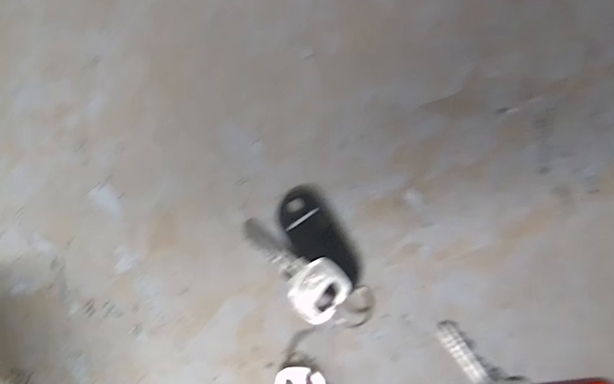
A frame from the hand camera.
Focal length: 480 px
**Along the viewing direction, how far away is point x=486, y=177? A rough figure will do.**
22 cm

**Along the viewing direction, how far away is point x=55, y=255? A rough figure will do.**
22 cm

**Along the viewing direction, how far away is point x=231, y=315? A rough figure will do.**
22 cm

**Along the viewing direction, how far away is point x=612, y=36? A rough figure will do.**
22 cm

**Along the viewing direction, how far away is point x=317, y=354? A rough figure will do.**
22 cm

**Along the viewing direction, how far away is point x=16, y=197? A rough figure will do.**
22 cm

